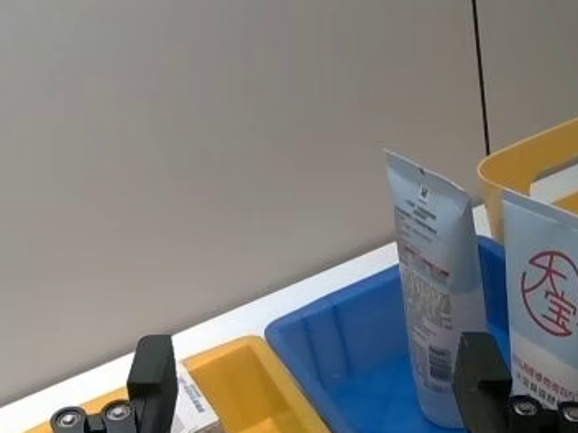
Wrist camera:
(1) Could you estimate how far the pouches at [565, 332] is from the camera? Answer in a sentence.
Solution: The depth of the pouches at [565, 332] is 0.274m.
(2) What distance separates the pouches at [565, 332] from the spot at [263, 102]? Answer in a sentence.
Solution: The distance from the pouches at [565, 332] to the spot at [263, 102] is 0.327m.
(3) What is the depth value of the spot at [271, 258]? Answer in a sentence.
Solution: Relative to the camera, the spot at [271, 258] sits at a depth of 0.597m.
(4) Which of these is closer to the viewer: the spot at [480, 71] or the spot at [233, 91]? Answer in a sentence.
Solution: For the spot at [480, 71] versus the spot at [233, 91], closer to the camera is the spot at [233, 91].
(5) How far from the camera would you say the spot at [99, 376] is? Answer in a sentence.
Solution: Relative to the camera, the spot at [99, 376] sits at a depth of 0.537m.
